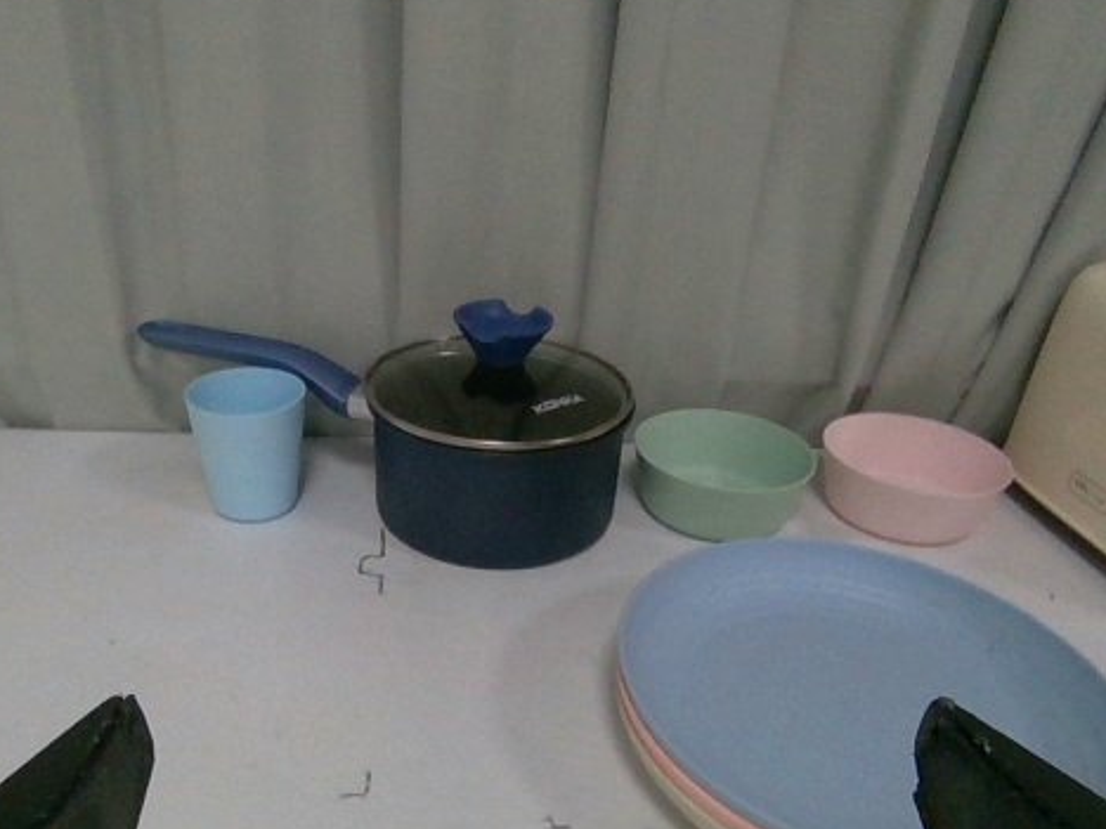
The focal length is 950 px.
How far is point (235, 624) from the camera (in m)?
0.528
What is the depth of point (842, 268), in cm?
62.9
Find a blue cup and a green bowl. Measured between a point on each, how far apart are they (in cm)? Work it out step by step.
Blue cup: pixel (246, 409), depth: about 63.4 cm
Green bowl: pixel (703, 492), depth: about 59.3 cm
Offset in the image plane: about 30.0 cm
Depth offset = 63.4 - 59.3 = 4.1 cm
Distance = sqrt(offset in the image plane^2 + depth offset^2) = sqrt(30.0^2 + 4.1^2) = 30.3 cm
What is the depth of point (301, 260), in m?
0.639
